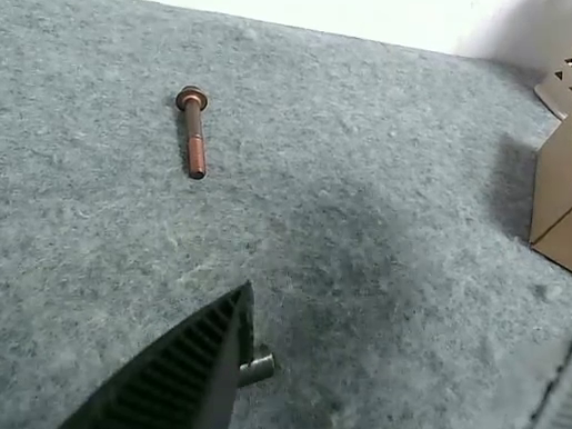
the copper bolt at pixel (194,136) depth estimate: 0.310 m
farther target (the black sleeve at pixel (257,369), the point at (569,176)): the point at (569,176)
camera-nearest of the point at (464,420) and the point at (290,123): the point at (464,420)
sensor-to-point at (113,278) distance: 0.233 m
camera proximity the point at (520,153) vs the point at (178,238): the point at (178,238)
depth reading for the point at (40,133): 0.281 m
3D distance between the point at (290,123) and the black sleeve at pixel (257,369): 0.201 m
